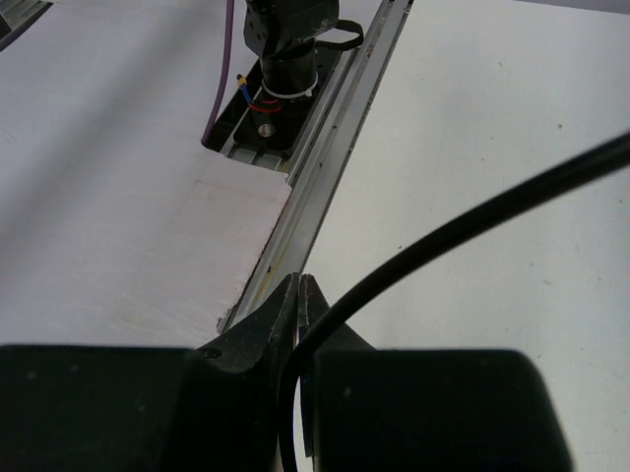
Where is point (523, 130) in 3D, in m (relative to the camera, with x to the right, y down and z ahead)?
(0.229, -0.123, 0.421)

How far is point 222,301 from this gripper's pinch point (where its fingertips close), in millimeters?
199

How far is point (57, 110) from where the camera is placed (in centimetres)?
47.5

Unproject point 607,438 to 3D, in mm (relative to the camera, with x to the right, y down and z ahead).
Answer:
(204, 137, 267)

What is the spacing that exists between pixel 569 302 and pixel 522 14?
43.6 cm

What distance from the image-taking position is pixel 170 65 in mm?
513

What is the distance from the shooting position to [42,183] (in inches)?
16.27

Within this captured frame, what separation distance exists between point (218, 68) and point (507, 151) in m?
0.37

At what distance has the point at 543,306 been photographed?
318 millimetres

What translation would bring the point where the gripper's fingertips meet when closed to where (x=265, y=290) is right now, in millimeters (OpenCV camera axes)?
(-38, 27, 195)

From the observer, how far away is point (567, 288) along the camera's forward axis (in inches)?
12.78

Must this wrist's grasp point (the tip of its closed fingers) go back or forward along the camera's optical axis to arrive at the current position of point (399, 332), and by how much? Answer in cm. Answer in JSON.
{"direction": "forward", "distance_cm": 16.3}

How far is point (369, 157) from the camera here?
1.348 feet

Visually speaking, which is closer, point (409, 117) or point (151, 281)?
point (151, 281)

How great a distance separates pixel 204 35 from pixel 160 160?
238 millimetres

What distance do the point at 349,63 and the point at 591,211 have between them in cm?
33.7

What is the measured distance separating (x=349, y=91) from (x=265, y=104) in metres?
0.12

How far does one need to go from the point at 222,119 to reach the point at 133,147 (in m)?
0.11

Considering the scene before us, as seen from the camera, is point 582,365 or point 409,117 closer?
point 582,365

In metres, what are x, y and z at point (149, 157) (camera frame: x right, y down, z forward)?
(-0.185, -0.093, 0.426)

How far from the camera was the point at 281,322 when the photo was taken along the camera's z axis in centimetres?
9.6

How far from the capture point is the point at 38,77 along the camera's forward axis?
0.51m

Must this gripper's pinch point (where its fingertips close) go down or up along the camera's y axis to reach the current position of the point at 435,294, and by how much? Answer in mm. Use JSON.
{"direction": "down", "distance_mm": 28}

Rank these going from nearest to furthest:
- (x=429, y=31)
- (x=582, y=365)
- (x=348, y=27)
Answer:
(x=582, y=365) < (x=348, y=27) < (x=429, y=31)

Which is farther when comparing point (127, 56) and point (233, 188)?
point (127, 56)

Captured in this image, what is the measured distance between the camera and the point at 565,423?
0.894 feet

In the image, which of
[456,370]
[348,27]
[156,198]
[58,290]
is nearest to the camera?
[456,370]
